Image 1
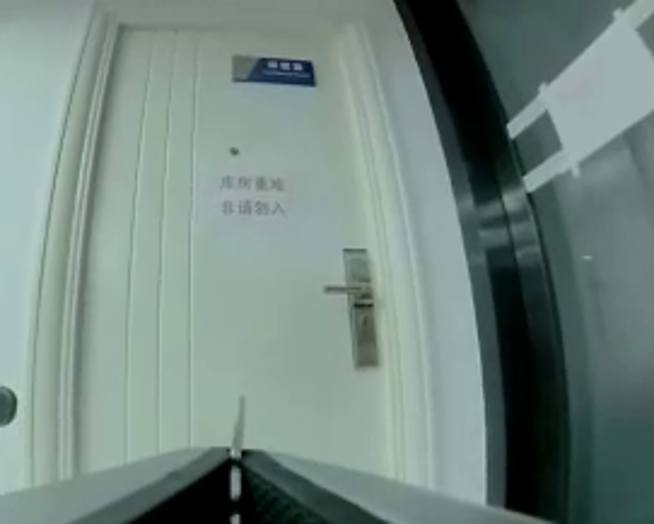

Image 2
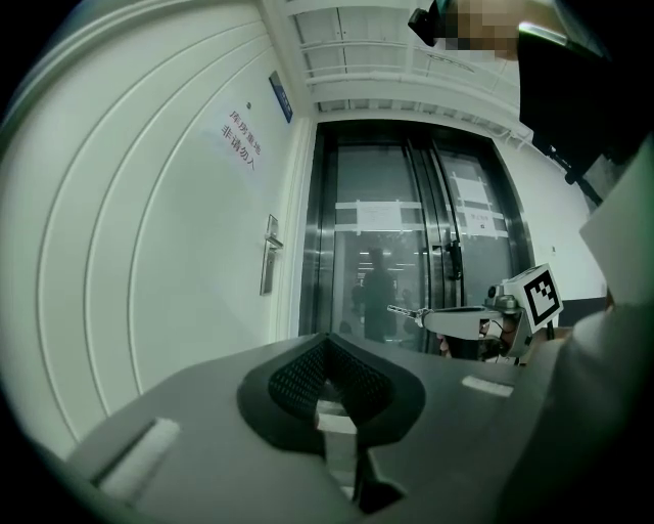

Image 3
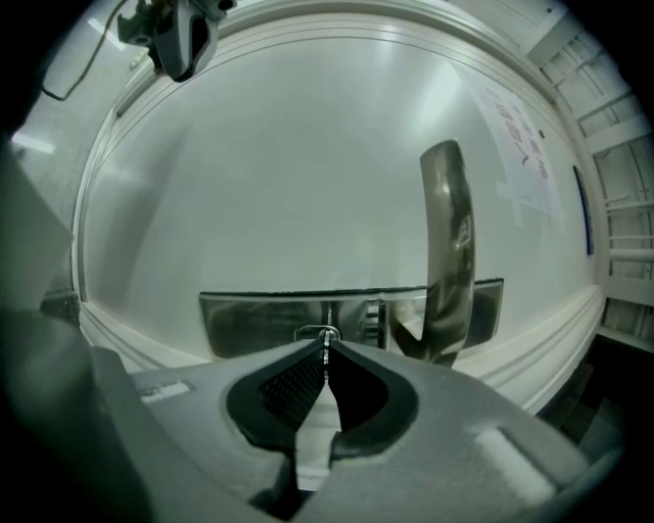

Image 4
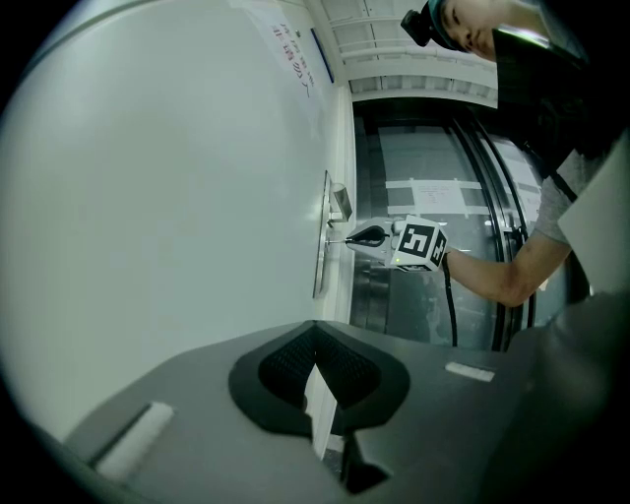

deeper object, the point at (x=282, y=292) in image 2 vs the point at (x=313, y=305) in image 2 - the point at (x=313, y=305) in image 2
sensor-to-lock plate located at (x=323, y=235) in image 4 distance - 34.7 cm
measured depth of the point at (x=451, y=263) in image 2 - 90.3 cm
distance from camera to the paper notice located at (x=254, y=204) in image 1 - 100.4 cm
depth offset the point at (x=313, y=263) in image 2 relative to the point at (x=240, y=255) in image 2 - 58.3 cm
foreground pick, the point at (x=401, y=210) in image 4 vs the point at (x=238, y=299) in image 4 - the point at (x=238, y=299) in image 4
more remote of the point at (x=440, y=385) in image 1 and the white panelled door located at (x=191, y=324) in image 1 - the point at (x=440, y=385) in image 1
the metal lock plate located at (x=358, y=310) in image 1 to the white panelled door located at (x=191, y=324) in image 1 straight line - 44.8 cm
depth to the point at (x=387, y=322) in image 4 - 67.3 cm
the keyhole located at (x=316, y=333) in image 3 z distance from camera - 13.0 cm
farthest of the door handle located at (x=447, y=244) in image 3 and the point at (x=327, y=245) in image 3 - the point at (x=327, y=245) in image 3
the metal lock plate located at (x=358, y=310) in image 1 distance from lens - 100.7 cm
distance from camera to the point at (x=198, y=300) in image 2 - 29.7 cm
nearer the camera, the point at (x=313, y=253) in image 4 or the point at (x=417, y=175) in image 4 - the point at (x=313, y=253) in image 4
